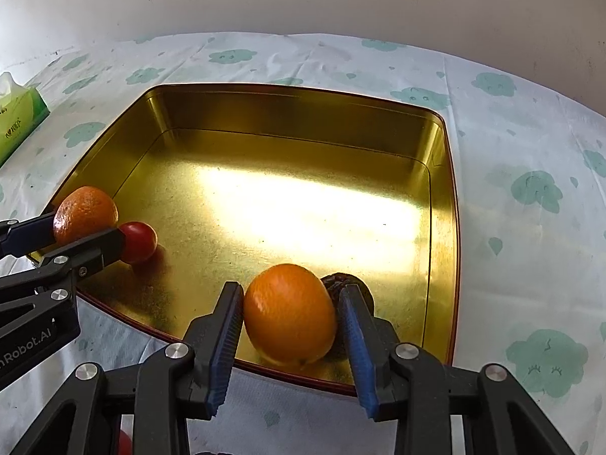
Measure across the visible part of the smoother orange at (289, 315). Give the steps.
True size: about 3.4 cm
Opposite edges: (247, 334), (331, 298)
Size in pixels = sqrt((331 - 247)^2 + (334 - 298)^2) = 91 px
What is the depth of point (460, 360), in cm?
13.6
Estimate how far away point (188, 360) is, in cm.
7.3
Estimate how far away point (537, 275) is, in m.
0.159
